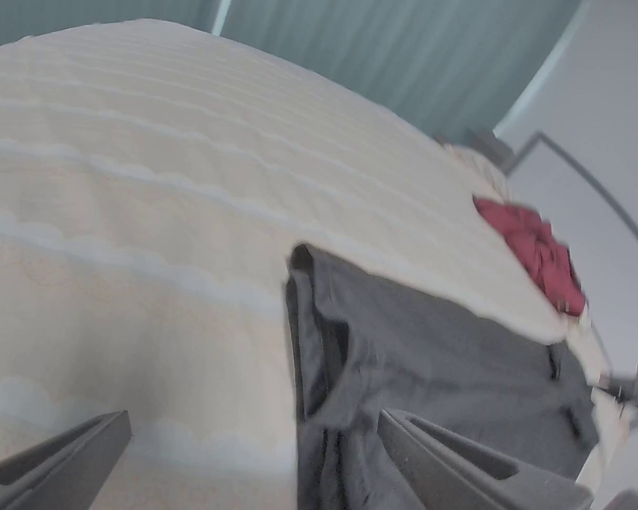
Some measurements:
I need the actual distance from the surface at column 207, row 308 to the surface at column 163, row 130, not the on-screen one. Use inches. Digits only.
7.2
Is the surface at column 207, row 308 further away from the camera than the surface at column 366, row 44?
No.
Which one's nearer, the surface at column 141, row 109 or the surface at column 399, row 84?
surface at column 141, row 109
